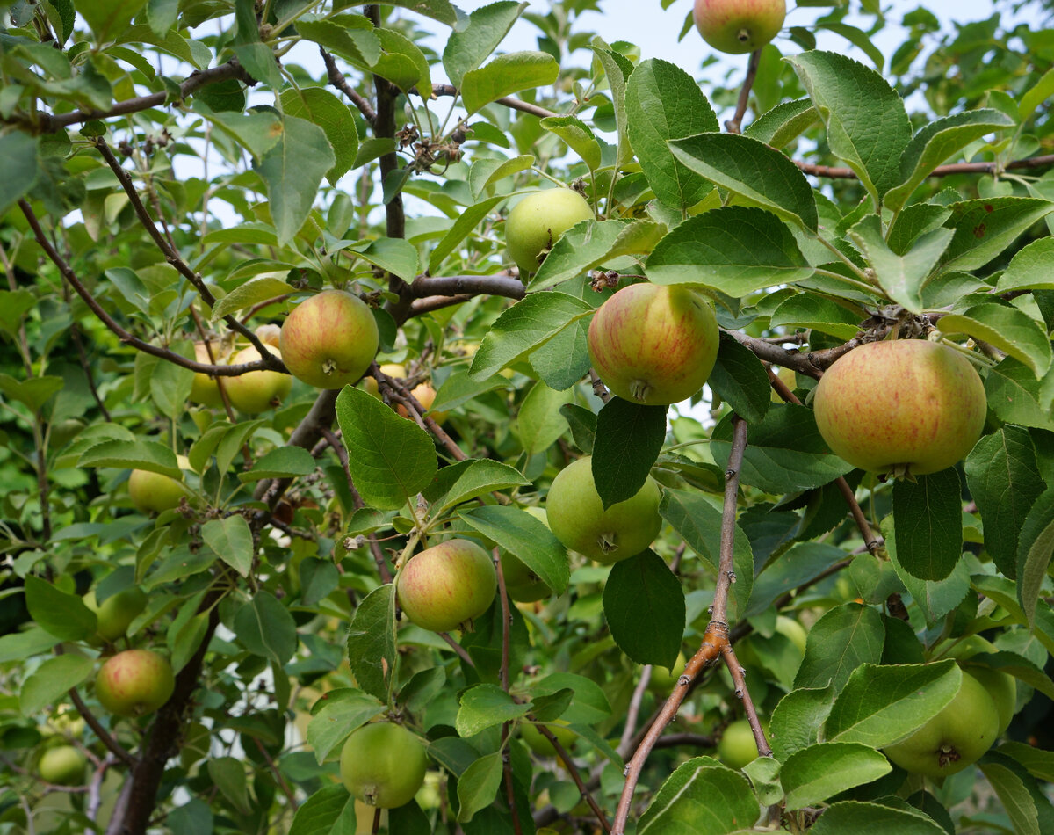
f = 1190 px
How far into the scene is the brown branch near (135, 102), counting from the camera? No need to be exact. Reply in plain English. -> That's 57 cm.
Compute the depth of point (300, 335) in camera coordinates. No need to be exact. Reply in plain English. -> 73 cm from the camera.
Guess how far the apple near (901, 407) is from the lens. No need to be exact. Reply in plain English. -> Roughly 50 cm.
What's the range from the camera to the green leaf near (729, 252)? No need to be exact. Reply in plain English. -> It's 52 cm away.
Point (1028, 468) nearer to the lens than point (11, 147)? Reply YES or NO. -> NO.
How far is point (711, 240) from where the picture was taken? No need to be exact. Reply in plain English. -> Its depth is about 52 cm.
